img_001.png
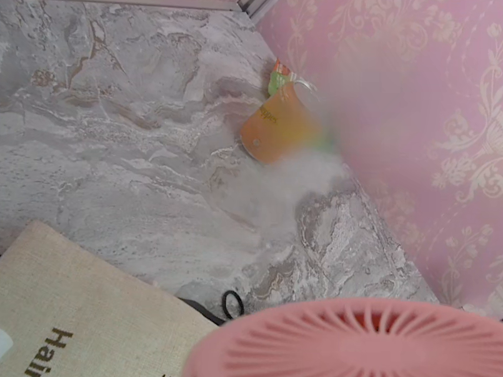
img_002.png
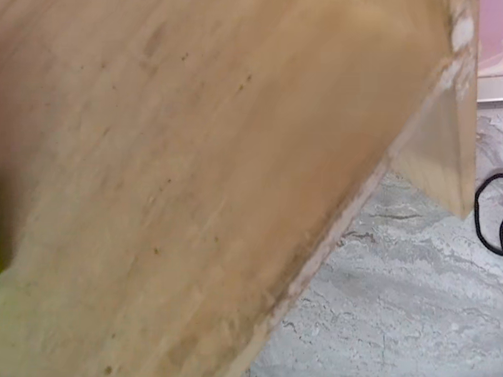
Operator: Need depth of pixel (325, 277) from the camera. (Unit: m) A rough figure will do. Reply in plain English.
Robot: Close to 0.33 m.
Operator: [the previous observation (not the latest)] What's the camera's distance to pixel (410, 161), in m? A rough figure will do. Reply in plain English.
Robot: The depth is 0.79 m.
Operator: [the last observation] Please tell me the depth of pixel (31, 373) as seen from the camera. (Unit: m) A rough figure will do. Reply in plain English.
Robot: Pixel (31, 373) sits about 0.14 m away.
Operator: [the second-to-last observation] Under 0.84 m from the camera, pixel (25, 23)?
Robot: Yes.
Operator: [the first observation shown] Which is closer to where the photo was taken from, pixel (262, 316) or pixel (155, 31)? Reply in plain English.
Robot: Going with pixel (262, 316).
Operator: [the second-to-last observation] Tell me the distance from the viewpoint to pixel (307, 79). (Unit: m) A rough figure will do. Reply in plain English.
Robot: Close to 0.87 m.
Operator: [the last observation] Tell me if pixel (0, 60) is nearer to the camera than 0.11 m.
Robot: No.
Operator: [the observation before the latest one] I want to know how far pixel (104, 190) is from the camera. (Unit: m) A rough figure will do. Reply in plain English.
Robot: Roughly 0.46 m from the viewpoint.
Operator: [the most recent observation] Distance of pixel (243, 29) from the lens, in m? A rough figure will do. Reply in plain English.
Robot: It's roughly 0.14 m from the lens.
